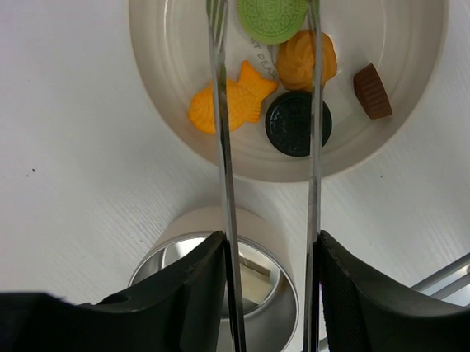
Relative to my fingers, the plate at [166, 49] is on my left.
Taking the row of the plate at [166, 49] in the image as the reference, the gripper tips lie below it.
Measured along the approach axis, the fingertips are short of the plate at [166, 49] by 13.5cm.
